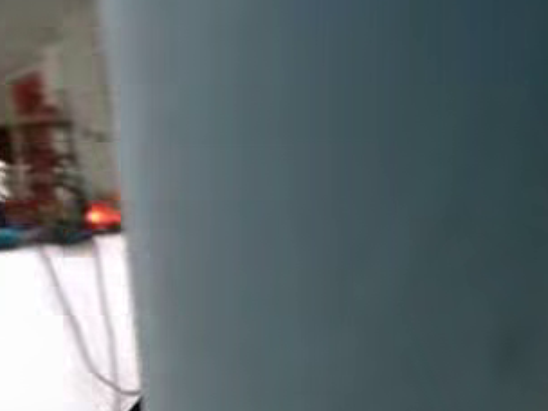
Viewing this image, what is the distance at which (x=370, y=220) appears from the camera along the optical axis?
0.042 meters

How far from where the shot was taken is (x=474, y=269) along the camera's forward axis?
41mm

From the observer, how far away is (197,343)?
0.163ft

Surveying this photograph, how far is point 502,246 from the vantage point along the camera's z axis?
1.59 inches

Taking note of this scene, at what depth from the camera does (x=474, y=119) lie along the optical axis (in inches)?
1.53

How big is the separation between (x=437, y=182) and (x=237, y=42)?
0.014m

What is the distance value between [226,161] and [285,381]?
0.015 m

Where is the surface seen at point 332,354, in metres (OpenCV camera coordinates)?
(0.004, 0.009, 0.045)

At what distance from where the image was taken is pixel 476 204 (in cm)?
4.0

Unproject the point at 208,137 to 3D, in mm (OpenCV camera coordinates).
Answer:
(-4, -4, 45)

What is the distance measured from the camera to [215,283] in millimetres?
47

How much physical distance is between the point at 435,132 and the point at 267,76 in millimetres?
10

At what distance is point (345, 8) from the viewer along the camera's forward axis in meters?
0.040

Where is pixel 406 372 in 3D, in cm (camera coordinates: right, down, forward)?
(0.8, 1.0, 4.4)

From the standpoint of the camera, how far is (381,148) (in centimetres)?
4.1
